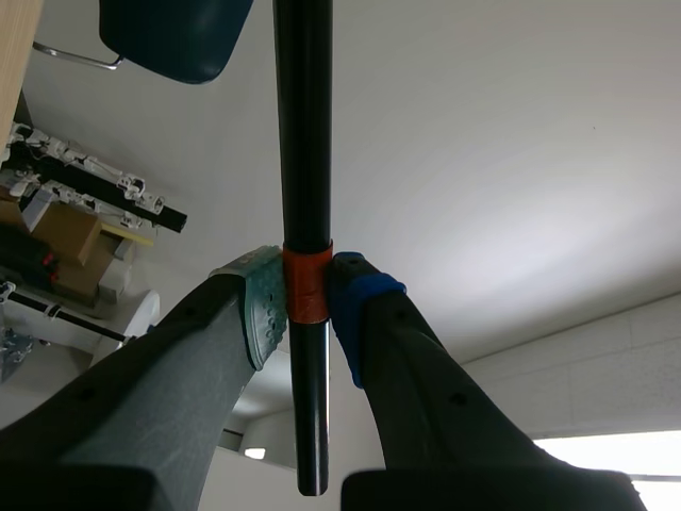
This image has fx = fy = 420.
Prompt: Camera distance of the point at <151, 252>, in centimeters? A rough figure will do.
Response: 232 centimeters

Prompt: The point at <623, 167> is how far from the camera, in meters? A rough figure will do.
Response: 1.15 meters

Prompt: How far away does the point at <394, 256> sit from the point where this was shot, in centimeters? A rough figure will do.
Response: 179 centimeters

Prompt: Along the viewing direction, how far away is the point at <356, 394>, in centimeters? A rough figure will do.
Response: 266 centimeters

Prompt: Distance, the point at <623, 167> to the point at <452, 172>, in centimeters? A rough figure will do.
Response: 47 centimeters

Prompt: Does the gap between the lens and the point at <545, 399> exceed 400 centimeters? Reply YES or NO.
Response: NO

